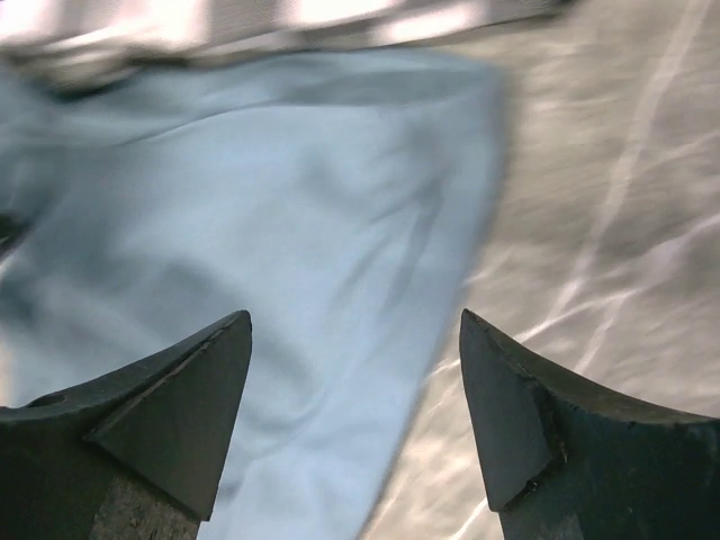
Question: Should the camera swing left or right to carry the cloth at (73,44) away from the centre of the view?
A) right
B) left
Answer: A)

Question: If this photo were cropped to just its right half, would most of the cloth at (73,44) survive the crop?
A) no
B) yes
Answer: A)

